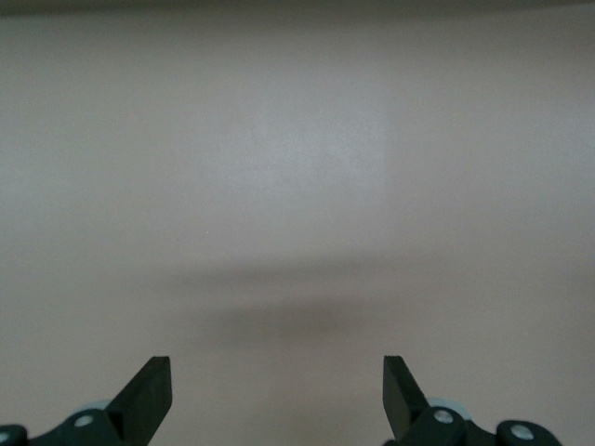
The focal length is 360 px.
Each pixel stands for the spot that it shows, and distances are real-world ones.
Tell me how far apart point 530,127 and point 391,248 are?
27.9 cm

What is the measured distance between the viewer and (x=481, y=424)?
573mm

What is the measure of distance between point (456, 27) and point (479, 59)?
0.188 ft

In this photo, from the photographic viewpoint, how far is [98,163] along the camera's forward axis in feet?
1.753

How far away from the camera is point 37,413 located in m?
0.560

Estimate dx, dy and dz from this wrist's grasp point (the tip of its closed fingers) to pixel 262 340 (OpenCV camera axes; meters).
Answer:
(-0.048, 0.114, 0.394)

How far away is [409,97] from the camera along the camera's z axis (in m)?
0.535

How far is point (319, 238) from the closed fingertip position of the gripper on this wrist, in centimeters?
38.9

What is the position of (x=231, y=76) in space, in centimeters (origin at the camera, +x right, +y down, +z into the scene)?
(-10.2, -22.2, 52.9)

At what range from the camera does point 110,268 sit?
54.6 centimetres

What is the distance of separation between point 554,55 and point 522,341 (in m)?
0.441

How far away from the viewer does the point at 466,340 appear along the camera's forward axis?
22.20 inches

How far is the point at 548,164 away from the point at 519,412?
395 millimetres

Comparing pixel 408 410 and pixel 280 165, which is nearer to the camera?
pixel 408 410

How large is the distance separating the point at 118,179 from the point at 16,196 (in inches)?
6.15

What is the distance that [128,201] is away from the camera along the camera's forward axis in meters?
0.539

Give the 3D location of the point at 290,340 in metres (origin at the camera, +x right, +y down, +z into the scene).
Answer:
(-0.015, 0.176, 0.559)

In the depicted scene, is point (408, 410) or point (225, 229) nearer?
point (408, 410)

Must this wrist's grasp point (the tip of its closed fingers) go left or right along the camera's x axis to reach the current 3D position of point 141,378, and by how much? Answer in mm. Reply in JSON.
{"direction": "left", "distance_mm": 47}

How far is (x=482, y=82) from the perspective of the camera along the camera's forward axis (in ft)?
1.757

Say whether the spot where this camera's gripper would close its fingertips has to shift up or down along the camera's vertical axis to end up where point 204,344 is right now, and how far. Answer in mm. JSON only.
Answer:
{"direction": "down", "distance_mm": 120}

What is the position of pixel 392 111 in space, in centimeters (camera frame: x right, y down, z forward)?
(13.8, -17.2, 53.7)

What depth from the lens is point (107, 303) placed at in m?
0.550

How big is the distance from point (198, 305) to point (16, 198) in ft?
1.037
